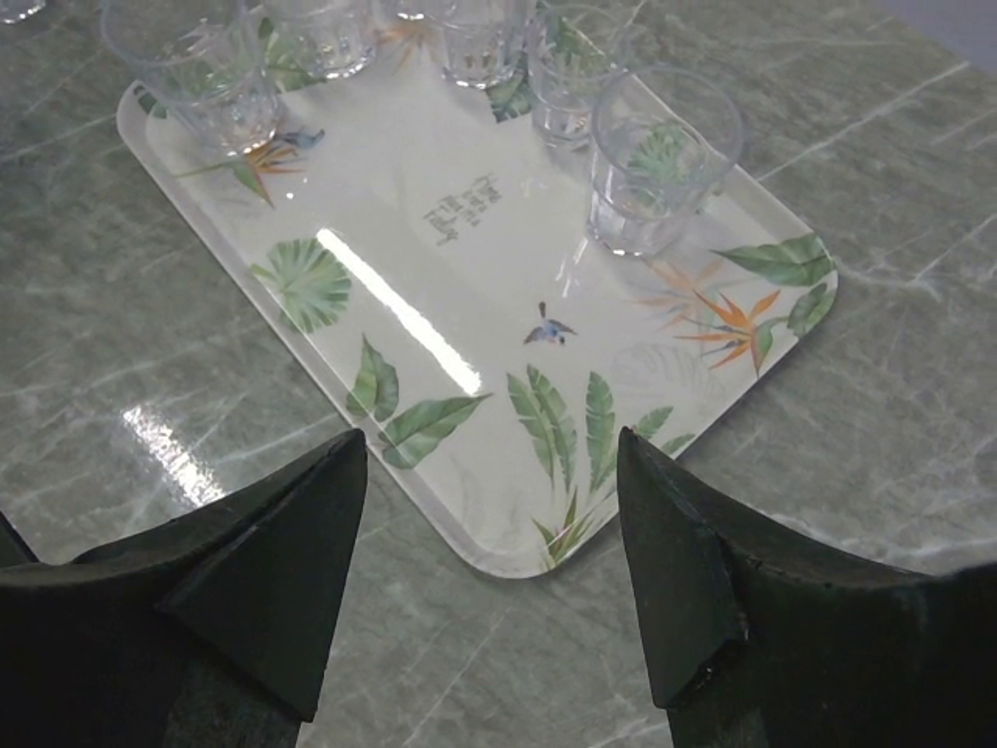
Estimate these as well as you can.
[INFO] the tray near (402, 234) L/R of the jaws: left
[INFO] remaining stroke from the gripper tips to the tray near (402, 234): 9.8 in
